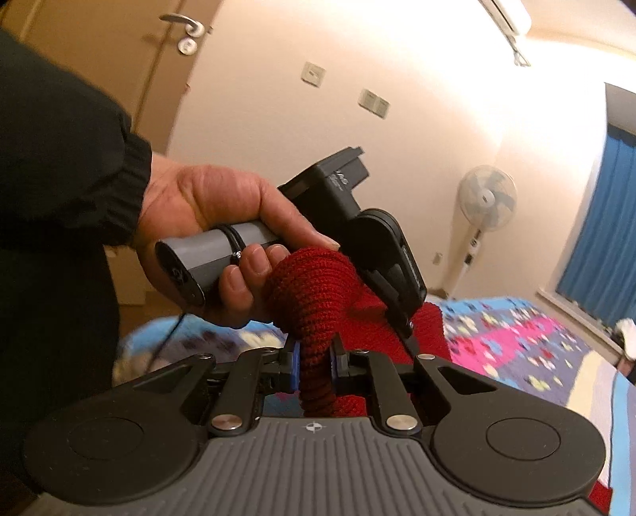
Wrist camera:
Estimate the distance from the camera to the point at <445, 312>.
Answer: about 72.9 cm
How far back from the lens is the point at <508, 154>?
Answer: about 186.2 cm
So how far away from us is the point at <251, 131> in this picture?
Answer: about 107.1 cm
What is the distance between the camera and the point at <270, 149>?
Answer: about 114.1 cm
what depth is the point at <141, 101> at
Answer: about 69.6 cm
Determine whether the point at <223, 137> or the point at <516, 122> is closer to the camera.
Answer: the point at <223, 137>
